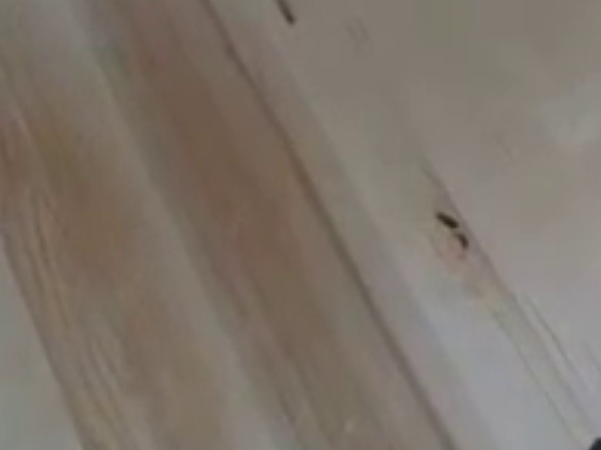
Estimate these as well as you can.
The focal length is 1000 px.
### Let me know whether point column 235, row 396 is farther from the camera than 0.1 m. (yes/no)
Yes

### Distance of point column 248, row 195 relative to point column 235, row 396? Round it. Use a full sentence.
The distance separating point column 235, row 396 and point column 248, row 195 is roughly 0.05 m.

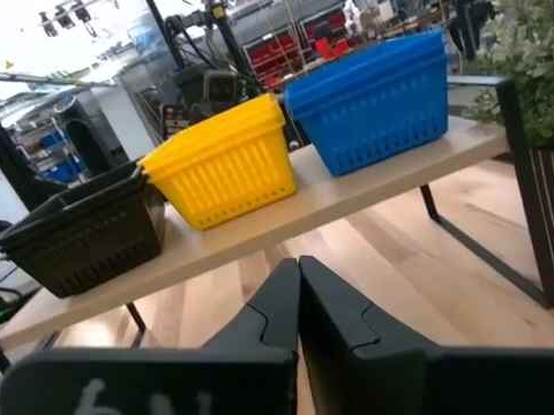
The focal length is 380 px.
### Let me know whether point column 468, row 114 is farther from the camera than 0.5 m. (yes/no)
No

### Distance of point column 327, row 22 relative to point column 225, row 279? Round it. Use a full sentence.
The distance separating point column 225, row 279 and point column 327, row 22 is roughly 4.58 m.

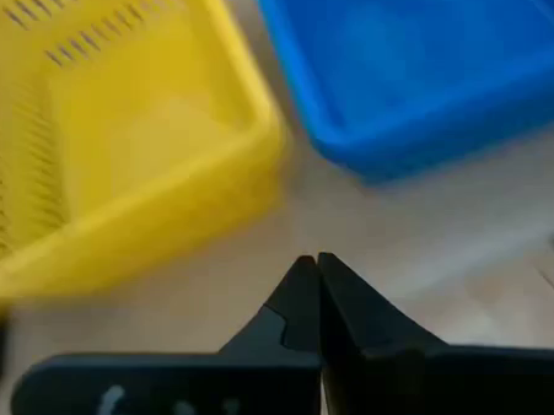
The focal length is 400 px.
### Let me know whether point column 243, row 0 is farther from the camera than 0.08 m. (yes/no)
Yes

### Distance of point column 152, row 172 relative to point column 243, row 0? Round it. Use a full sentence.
The distance separating point column 243, row 0 and point column 152, row 172 is roughly 0.10 m.

